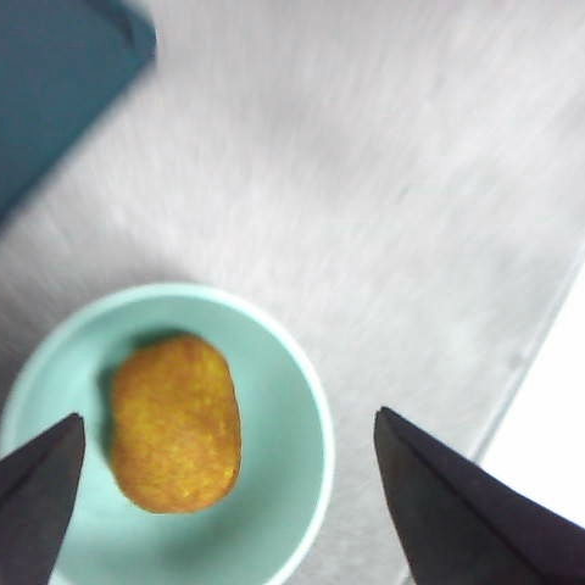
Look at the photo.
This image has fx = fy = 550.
camera range to the orange-brown fruit seen at (176, 422) - 0.212 m.
range to the teal-green bowl seen at (290, 404) from gripper tips - 0.116 m.
the orange-brown fruit seen at (176, 422) offset left or right of the fingertips - Left: 0.023 m.
distance, fingertips to the plate seen at (70, 380) - 0.144 m.
